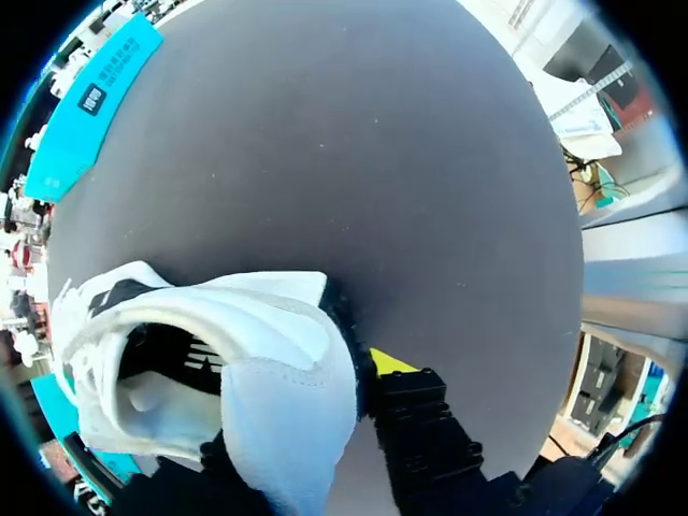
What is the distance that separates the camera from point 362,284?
0.474ft

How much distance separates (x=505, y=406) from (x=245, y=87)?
388 mm

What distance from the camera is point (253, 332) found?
6.8 centimetres

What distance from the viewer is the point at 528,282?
0.458 ft

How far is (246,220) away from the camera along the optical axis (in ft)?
0.49

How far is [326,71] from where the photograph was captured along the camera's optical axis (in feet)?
0.51

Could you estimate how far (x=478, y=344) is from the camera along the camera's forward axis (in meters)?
0.14

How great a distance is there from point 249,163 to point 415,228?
5.11 inches

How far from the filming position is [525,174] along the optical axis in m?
0.14

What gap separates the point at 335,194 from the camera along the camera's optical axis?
0.484 feet

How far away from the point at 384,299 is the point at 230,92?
0.772 ft

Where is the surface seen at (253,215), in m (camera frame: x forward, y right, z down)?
(0.149, -0.062, -0.034)

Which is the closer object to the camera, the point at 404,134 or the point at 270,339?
the point at 270,339

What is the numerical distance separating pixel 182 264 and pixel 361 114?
18.5cm

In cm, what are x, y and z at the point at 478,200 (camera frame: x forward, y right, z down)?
(14.4, 10.2, -4.7)

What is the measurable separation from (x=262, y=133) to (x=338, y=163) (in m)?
0.07

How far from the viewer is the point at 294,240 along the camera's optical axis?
0.15 metres

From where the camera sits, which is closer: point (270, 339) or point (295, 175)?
point (270, 339)

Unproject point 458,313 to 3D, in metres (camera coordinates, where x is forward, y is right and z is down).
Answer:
(0.141, 0.081, 0.035)

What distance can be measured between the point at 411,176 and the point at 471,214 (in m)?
0.05
